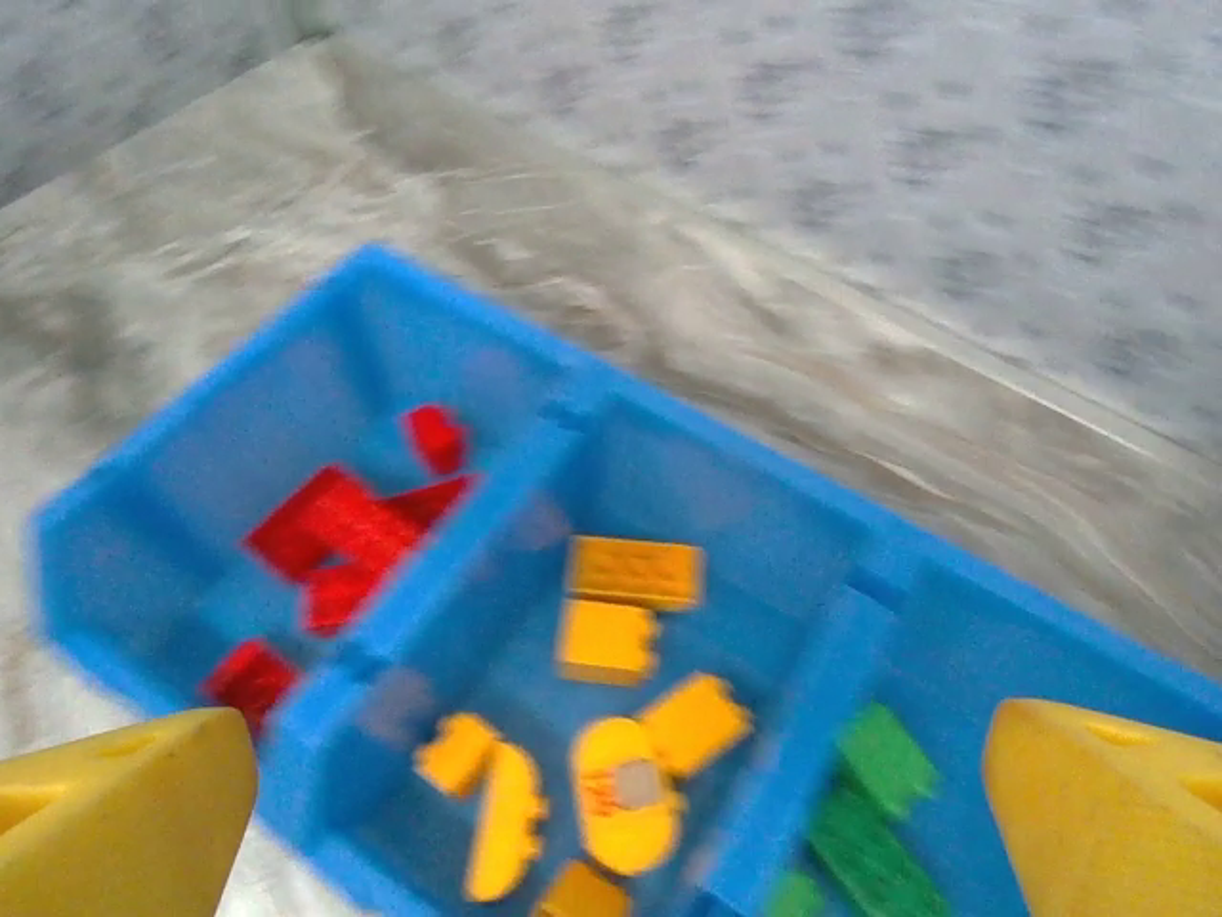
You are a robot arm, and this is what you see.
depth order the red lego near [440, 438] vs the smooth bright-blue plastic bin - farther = The red lego.
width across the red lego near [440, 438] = 1.1 in.
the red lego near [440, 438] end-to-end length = 1.7 in.
